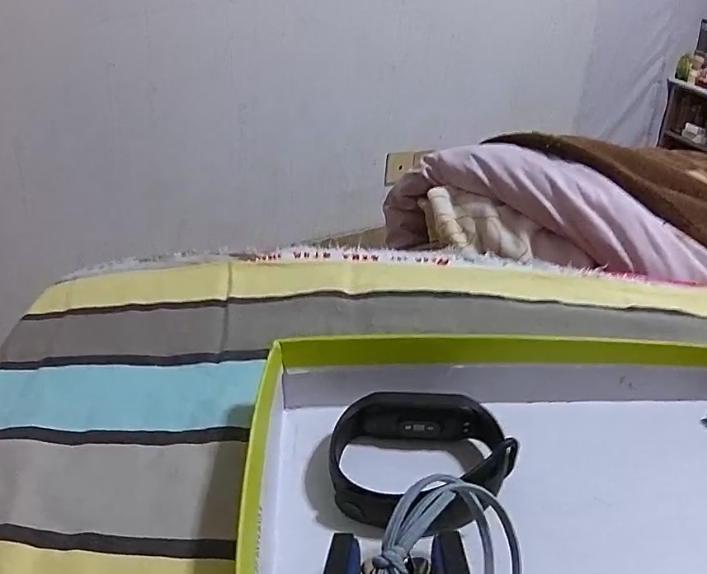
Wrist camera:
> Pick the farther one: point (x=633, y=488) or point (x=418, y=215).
Point (x=418, y=215).
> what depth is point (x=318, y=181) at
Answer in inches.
50.3 in.
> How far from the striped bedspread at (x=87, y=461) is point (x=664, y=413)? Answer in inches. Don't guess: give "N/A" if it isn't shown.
10.2 in.
